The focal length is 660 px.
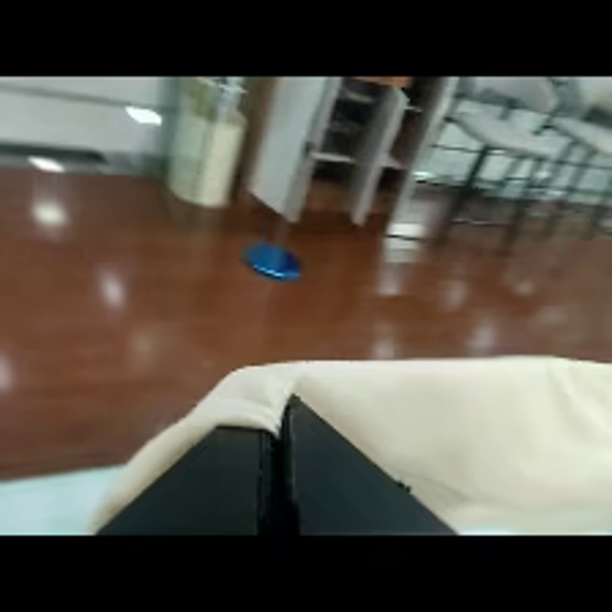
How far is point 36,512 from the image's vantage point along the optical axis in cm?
76.0

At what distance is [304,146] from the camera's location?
245.5cm

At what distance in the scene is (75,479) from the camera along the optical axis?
81.0 centimetres

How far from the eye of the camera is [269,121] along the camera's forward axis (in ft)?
8.26

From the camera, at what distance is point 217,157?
2504 millimetres

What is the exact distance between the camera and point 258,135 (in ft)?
8.43
